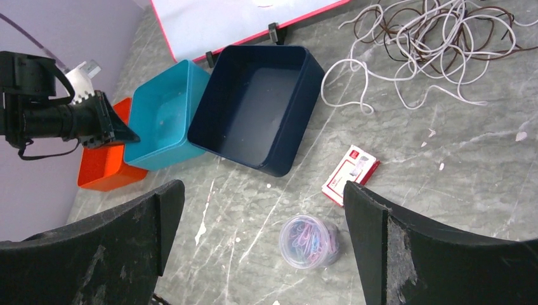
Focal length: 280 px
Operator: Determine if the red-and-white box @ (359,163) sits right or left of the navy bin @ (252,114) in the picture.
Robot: right
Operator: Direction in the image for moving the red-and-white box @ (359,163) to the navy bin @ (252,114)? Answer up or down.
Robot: up
